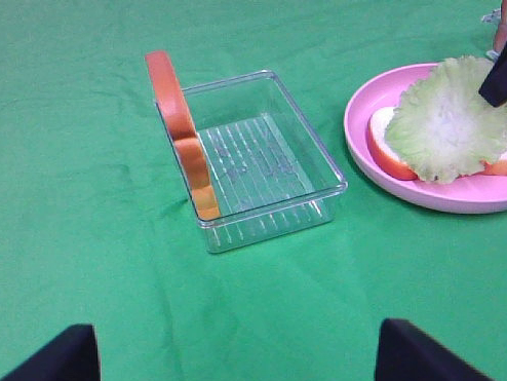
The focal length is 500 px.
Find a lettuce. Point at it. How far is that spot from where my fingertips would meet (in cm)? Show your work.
Where the fingertips would meet: pixel (234, 357), depth ≈ 12.1 cm
Lettuce: pixel (443, 130), depth ≈ 47.5 cm
Forward = object depth - fingertip depth = 47.5 - 12.1 = 35.4 cm
Right of the fingertips ≈ 19.5 cm
Down from the fingertips ≈ -11.8 cm
Total distance = √(forward² + right² + down²) = √(35.4² + 19.5² + (-11.8)²) = 42.1 cm
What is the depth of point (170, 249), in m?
0.454
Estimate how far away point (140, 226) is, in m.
0.472
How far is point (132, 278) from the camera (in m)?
0.434
